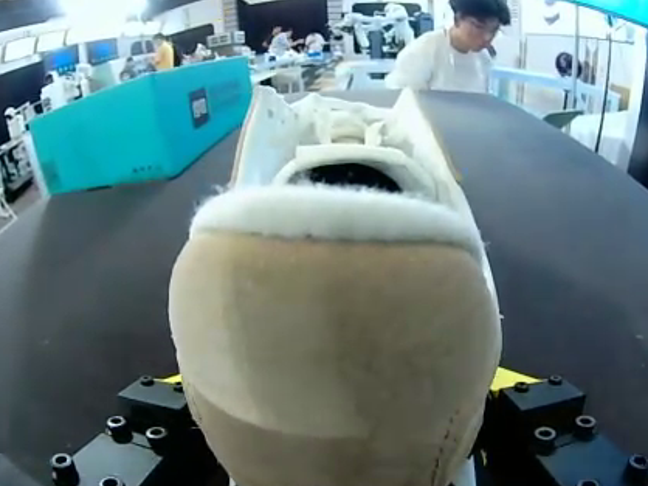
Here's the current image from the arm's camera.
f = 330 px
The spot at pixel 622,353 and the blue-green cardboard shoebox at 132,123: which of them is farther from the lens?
blue-green cardboard shoebox at 132,123
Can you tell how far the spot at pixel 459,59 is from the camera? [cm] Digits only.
107.1
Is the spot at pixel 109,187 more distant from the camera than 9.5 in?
Yep.
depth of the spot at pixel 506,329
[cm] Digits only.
15.5
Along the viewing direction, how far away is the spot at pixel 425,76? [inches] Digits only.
44.5
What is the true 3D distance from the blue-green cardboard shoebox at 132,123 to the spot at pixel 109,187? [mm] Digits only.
109
